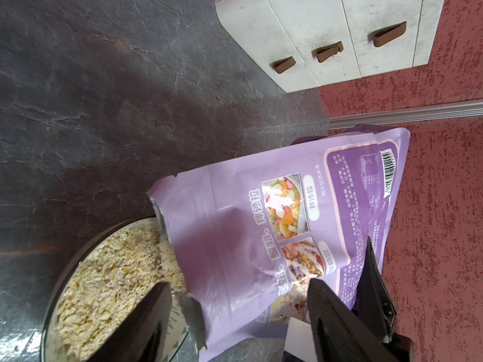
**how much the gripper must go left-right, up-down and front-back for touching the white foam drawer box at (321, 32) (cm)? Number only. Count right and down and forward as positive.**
(12, -11, 29)

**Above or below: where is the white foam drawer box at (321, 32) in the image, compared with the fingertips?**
above

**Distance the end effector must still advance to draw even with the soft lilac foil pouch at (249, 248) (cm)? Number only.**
3

